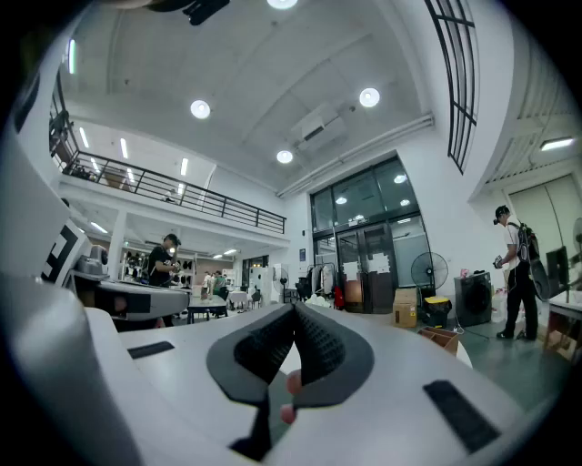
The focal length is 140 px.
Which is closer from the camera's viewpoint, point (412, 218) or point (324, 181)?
point (412, 218)

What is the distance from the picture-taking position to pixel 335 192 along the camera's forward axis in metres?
5.226

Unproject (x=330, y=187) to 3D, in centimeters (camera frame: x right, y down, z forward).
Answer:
(145.0, -203.4, 541.0)

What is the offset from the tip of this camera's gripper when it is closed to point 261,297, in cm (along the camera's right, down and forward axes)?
(-149.9, 264.7, 564.6)

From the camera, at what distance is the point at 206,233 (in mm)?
3832

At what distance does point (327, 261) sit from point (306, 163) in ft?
13.543

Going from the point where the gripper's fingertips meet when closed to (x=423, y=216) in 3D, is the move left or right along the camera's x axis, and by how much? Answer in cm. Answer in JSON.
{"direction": "right", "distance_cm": 328.3}

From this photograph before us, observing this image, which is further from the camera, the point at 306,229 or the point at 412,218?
the point at 306,229

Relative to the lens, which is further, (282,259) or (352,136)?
(282,259)

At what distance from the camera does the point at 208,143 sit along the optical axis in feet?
13.308

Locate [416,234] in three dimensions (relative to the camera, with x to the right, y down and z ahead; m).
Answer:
(3.257, -0.056, 2.994)

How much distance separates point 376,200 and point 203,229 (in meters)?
5.338

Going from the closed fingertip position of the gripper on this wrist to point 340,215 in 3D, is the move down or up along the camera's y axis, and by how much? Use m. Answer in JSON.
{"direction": "up", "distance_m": 0.827}

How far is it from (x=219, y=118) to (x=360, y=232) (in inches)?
240.95

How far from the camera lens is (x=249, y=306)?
591.0 cm

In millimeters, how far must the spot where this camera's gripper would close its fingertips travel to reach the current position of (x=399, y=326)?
3495

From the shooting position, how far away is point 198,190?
4.440 meters

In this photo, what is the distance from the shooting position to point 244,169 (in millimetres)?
5187

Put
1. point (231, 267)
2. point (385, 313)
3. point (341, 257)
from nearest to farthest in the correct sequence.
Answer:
point (385, 313) → point (341, 257) → point (231, 267)

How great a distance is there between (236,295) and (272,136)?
6.602 m

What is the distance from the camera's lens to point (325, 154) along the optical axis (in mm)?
5092

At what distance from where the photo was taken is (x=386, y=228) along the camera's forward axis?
3.593 metres

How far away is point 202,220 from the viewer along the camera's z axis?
3528mm

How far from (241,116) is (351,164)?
13.622 feet

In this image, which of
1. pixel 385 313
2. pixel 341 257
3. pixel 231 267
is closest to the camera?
pixel 385 313

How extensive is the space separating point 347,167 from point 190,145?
5.708 meters

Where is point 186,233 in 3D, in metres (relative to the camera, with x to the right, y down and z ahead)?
(-3.593, -0.099, 3.884)
